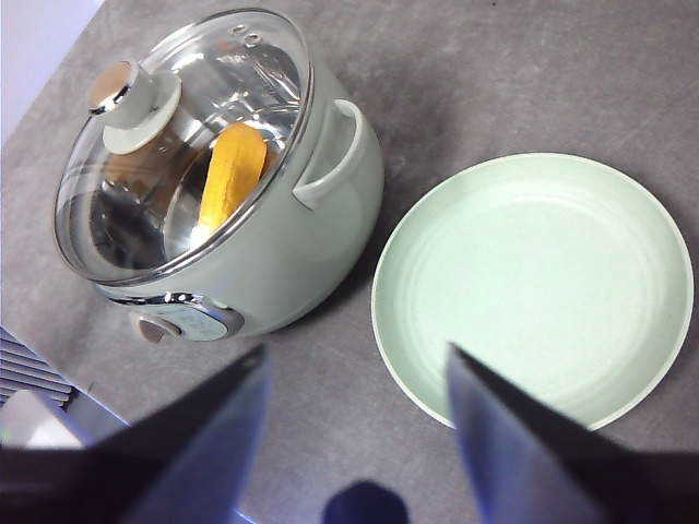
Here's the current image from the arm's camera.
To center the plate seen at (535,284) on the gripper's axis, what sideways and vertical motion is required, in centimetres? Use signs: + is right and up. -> 12.2, -6.5
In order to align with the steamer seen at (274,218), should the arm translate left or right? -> left
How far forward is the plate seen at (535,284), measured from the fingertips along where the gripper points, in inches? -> 7.6
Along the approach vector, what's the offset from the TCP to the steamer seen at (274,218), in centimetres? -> 18.9
